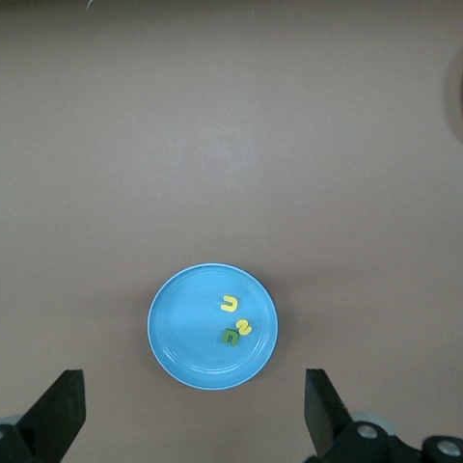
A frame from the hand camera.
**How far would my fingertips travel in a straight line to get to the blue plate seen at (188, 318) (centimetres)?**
42.9 cm

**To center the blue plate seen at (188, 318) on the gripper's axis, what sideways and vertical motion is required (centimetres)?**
left by 4.0 cm, down by 10.4 cm

